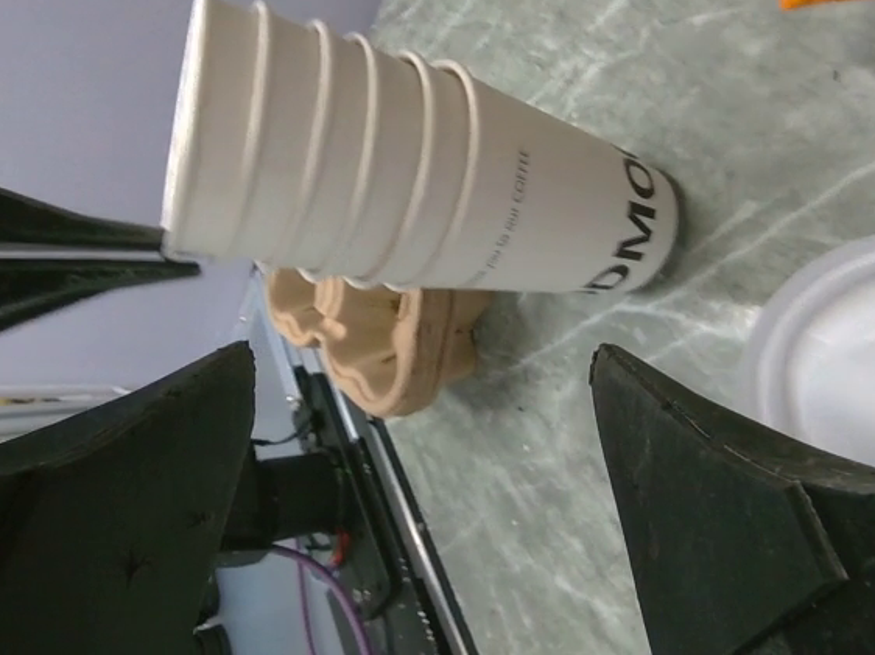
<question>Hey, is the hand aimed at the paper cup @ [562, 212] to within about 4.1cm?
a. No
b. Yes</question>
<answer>a</answer>
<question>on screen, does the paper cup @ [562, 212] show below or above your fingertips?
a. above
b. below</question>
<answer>a</answer>
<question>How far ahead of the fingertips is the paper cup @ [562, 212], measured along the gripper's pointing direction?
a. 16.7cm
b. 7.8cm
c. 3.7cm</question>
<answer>b</answer>
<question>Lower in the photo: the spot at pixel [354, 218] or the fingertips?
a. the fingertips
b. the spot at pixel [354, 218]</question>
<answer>a</answer>
